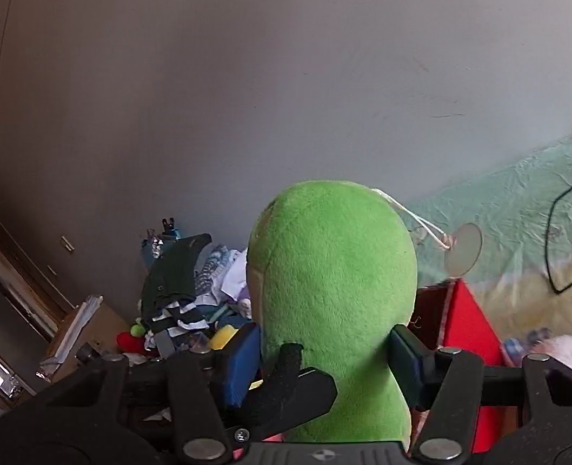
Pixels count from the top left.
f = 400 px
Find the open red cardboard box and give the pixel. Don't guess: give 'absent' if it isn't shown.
x=465, y=320
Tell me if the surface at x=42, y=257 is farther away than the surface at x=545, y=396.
yes
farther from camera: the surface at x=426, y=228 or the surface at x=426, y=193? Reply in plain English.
That's the surface at x=426, y=193.
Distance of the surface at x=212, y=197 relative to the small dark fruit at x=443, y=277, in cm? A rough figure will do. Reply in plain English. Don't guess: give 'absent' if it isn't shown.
absent
